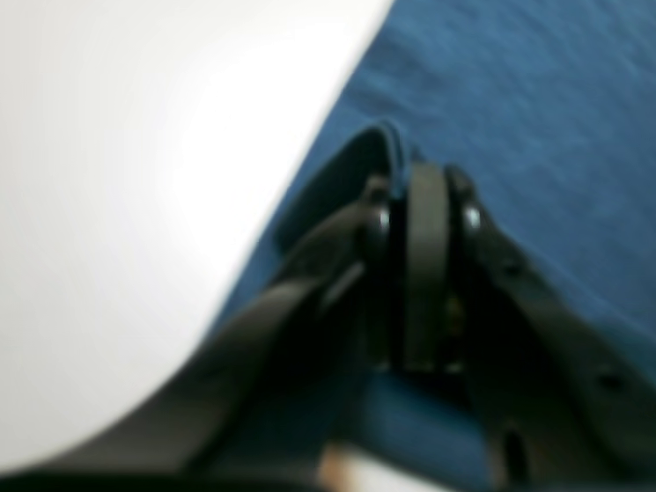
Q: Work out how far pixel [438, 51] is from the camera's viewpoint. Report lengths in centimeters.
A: roughly 21.7 cm
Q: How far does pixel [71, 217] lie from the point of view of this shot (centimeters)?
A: roughly 16.9 cm
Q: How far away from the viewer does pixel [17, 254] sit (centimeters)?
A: roughly 16.3 cm
